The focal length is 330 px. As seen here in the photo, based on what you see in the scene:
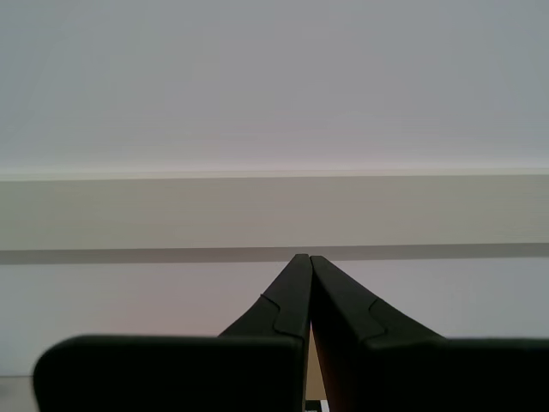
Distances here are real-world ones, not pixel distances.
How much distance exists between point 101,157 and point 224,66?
201mm

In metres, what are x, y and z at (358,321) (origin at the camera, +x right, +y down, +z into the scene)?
(0.015, 0.022, 0.063)

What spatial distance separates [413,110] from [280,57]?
0.580 ft

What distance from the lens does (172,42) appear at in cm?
39.1

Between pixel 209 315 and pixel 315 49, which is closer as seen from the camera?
pixel 315 49

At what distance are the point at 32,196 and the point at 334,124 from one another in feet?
1.381

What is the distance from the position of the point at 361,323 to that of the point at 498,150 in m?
0.463

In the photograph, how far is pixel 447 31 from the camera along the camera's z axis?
38.3 centimetres

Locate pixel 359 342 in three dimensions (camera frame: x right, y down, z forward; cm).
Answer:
(1.4, 2.4, 5.8)

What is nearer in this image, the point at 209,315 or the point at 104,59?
the point at 104,59

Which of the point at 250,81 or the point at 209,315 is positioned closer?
the point at 250,81

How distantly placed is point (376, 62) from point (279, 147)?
0.507 ft

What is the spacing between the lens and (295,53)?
1.292 feet

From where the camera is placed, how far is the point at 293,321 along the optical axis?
0.063m

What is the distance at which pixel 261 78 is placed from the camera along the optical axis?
1.324 ft

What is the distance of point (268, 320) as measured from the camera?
6.3 cm

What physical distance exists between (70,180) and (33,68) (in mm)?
142

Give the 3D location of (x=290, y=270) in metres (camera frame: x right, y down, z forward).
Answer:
(0.003, 0.017, 0.091)

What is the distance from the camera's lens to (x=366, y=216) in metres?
0.444

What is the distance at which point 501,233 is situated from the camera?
1.511ft

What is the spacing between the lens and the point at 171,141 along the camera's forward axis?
1.407ft
